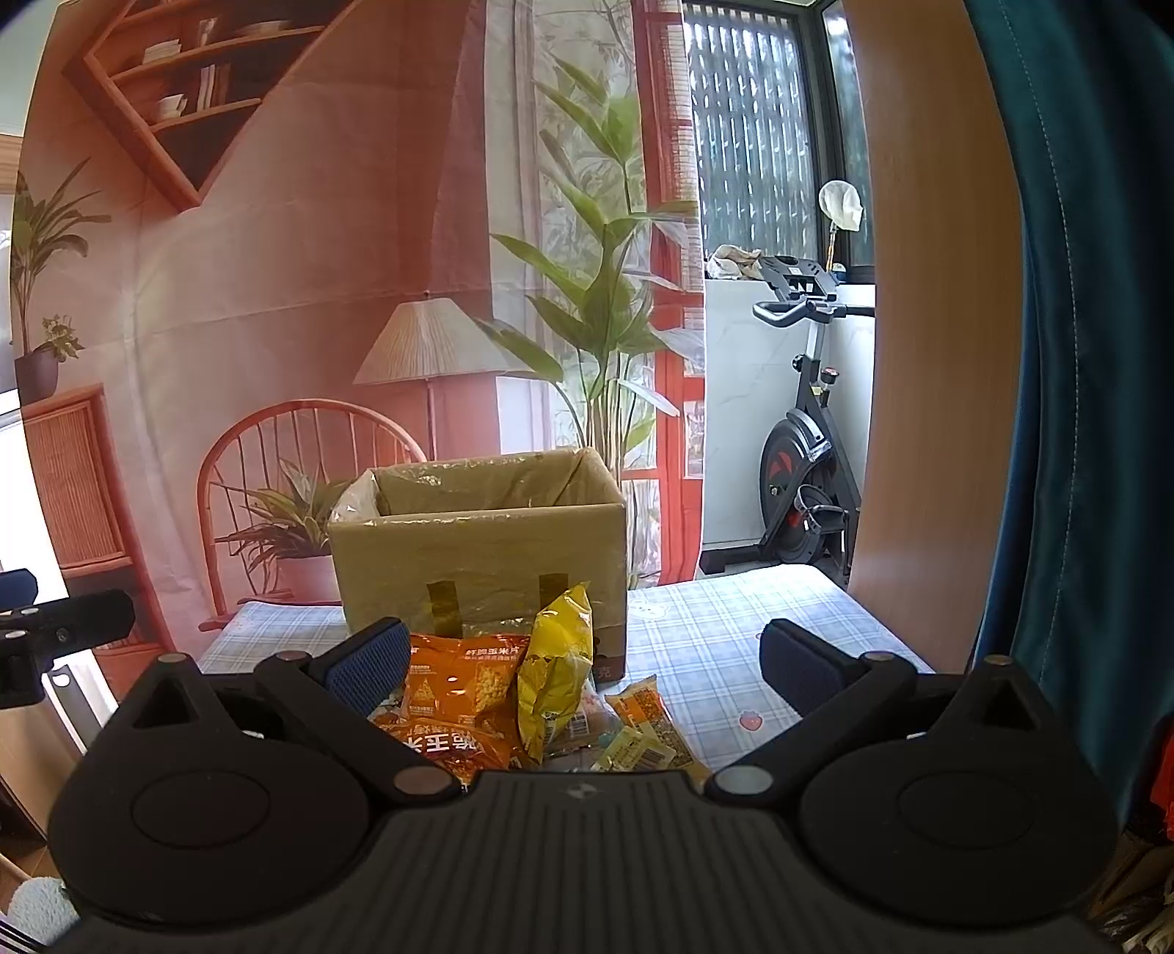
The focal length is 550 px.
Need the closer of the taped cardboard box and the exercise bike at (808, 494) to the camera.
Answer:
taped cardboard box
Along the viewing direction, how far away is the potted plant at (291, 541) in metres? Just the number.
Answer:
0.805
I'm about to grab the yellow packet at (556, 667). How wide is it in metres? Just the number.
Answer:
0.055
